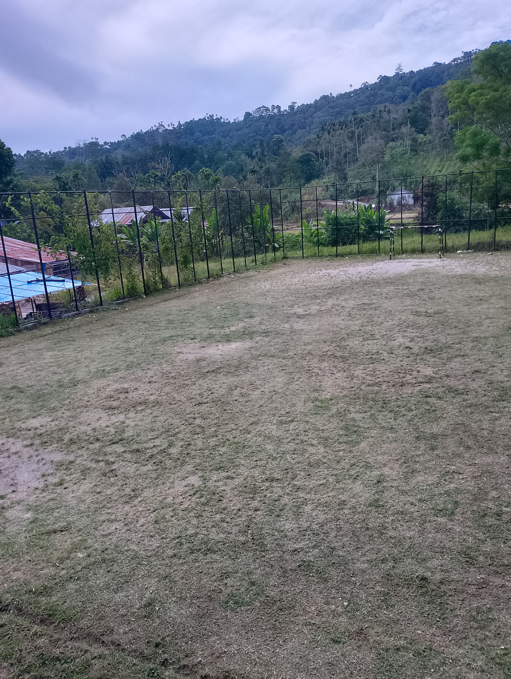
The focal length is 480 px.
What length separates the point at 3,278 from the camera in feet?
53.1

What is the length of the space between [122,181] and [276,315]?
5815 centimetres

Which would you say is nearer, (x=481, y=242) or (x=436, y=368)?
(x=436, y=368)

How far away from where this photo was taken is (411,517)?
11.9 feet

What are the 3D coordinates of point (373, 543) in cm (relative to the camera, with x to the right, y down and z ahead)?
(83, 144, 341)

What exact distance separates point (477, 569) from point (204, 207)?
14.8m

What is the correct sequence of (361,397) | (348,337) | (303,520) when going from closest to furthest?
(303,520), (361,397), (348,337)

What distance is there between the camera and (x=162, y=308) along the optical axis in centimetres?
1216

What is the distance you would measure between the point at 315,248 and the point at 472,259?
7.62 metres

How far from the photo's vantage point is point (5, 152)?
38.1m

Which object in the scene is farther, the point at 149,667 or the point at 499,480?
the point at 499,480

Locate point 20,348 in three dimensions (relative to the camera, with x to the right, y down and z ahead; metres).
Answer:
(-4.48, 0.17, 9.23)

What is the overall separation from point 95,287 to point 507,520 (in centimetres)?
1241

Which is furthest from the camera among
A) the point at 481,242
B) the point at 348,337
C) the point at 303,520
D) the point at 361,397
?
the point at 481,242

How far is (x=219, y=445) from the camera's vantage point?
193 inches

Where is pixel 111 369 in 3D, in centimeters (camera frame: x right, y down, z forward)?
(-225, 47, 755)

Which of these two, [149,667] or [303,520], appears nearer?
[149,667]

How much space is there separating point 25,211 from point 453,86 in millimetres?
25830

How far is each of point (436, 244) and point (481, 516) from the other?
17.0 m

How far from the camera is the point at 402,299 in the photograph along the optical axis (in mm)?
11070

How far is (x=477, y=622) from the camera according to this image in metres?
2.73

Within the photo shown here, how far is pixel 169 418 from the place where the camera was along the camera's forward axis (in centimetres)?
565

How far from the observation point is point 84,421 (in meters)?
5.75
